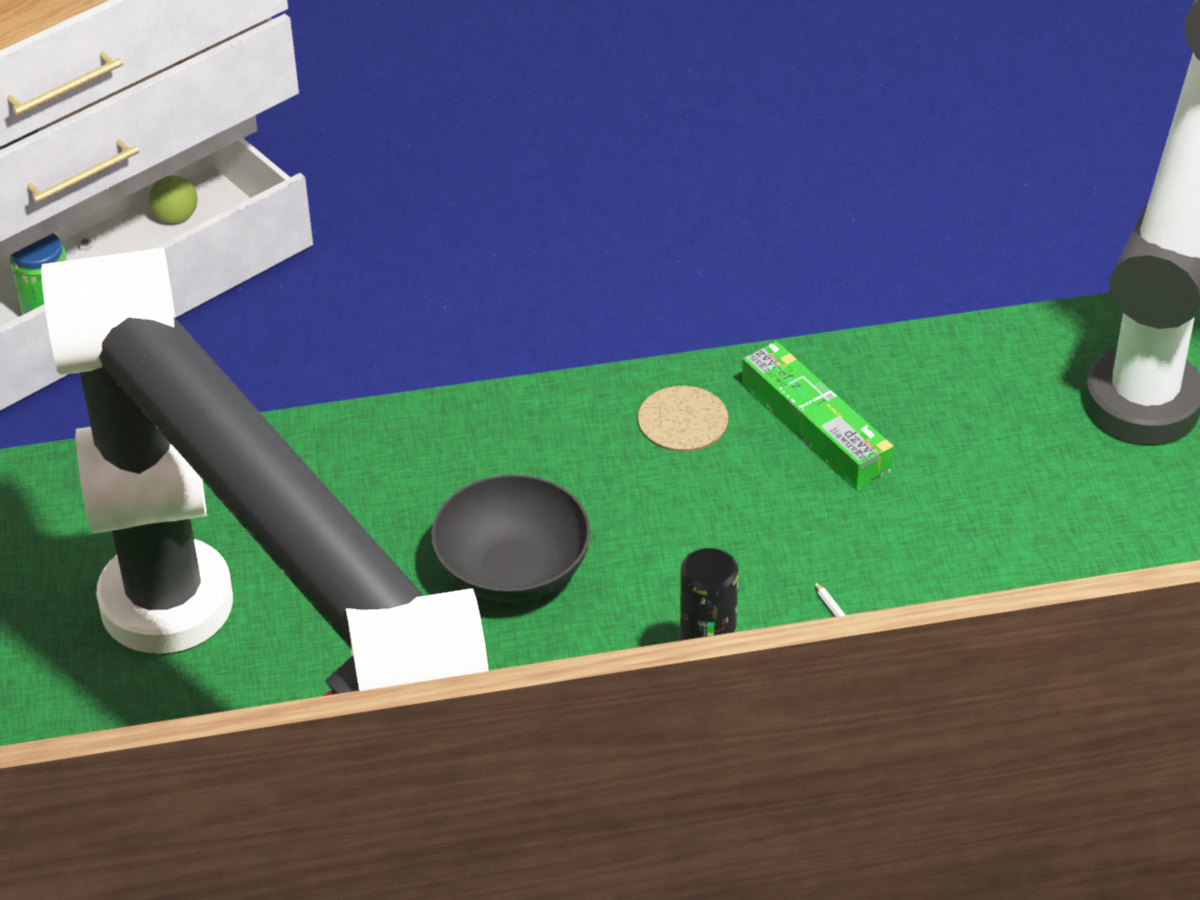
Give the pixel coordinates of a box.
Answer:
(817, 415)

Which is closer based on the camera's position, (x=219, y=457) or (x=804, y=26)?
(x=219, y=457)

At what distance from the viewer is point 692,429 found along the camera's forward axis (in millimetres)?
2760

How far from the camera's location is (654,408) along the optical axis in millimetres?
2782

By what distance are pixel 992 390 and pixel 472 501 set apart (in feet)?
1.867

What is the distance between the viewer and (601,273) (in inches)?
155.41

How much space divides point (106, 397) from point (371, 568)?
12.83 inches

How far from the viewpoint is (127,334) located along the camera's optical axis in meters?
2.303

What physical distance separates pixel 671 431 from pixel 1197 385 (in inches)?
21.39

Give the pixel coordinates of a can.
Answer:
(708, 594)

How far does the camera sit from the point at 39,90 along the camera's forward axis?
11.352ft

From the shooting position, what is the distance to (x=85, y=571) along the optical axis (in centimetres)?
263.7

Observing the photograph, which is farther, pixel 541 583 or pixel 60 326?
pixel 541 583

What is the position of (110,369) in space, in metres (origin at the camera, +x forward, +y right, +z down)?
(2.318, -0.424, -0.070)

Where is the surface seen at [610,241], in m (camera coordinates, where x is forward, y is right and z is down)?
(3.998, 0.016, -0.312)

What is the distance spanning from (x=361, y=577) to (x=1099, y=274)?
1.994 meters

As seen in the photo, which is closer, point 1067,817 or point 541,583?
point 1067,817

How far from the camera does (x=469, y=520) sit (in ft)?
8.699

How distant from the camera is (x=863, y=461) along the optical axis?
8.780ft
